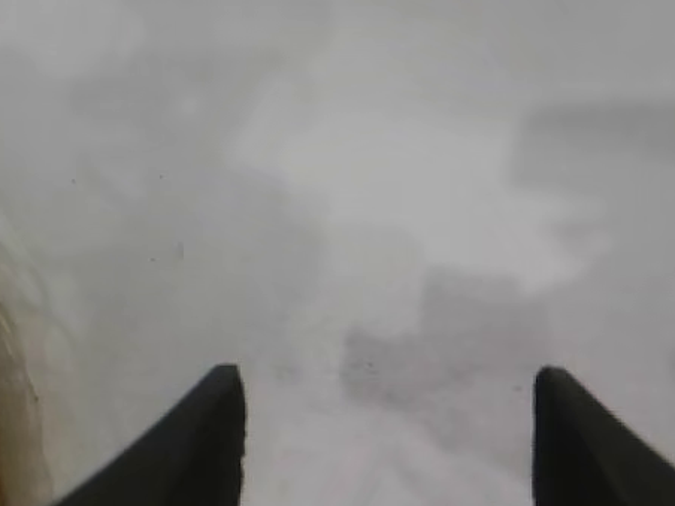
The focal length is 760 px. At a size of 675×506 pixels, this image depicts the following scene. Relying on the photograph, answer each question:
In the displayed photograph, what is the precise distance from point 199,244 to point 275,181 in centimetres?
3.5

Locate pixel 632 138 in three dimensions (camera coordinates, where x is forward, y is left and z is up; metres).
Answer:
(0.204, -0.081, 0.031)

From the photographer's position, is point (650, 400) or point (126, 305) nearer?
point (650, 400)

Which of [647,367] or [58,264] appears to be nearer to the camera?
[647,367]

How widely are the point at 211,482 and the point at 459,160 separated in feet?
0.475

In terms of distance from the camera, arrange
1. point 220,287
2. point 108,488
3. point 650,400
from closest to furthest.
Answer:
point 108,488, point 650,400, point 220,287

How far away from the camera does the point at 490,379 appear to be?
0.723 feet

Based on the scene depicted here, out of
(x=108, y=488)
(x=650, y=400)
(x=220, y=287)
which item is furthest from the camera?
(x=220, y=287)

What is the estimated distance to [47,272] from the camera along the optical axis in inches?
11.41

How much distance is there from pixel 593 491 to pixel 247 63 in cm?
19.7

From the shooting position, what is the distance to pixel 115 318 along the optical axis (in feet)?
0.907

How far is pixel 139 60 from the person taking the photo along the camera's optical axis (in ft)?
0.899

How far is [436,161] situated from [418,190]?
0.010m

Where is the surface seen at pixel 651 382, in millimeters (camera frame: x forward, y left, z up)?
(202, -84, -35)

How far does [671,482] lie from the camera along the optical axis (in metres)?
0.086

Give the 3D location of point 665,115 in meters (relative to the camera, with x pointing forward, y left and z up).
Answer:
(0.201, -0.088, 0.037)

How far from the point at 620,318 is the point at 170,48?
17.3 centimetres

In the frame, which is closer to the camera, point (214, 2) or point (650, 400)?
point (650, 400)

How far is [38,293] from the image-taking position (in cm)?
29.1

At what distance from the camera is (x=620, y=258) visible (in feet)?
0.673

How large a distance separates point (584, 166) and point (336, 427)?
109 mm

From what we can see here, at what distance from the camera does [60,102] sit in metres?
0.288

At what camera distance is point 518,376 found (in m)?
0.217
